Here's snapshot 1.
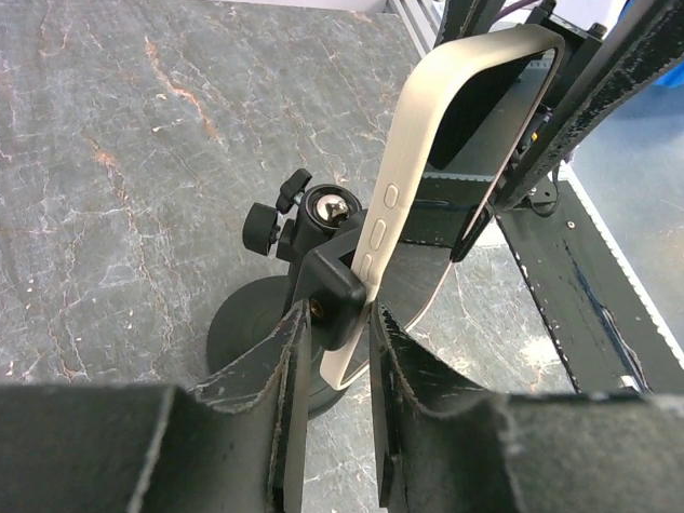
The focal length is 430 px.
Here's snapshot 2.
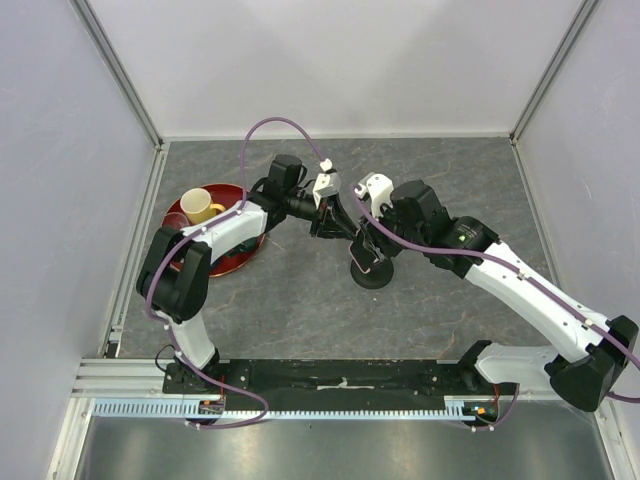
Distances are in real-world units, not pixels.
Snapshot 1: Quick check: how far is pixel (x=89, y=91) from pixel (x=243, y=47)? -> Roughly 17.5 centimeters.
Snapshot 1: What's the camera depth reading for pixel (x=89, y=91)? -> Roughly 41.8 centimeters.
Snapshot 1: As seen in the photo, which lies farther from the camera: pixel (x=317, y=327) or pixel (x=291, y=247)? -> Pixel (x=291, y=247).
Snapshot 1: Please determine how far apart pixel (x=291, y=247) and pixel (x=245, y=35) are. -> Roughly 43.3 centimeters.
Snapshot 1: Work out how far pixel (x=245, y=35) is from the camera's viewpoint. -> Roughly 51.0 centimeters.
